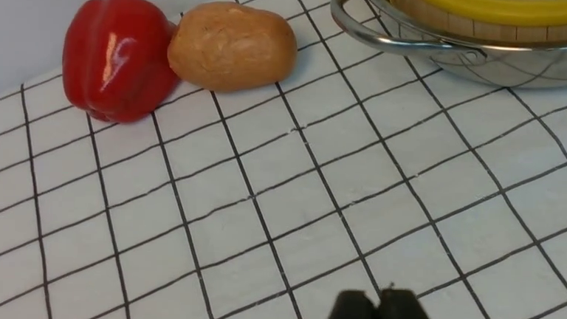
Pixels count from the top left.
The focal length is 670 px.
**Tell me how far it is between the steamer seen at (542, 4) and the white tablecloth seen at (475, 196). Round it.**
Roughly 12 centimetres in a straight line.

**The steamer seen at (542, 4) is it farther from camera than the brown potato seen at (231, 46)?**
no

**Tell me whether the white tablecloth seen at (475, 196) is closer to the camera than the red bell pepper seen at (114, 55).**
yes

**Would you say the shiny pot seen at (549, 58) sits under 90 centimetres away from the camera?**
yes

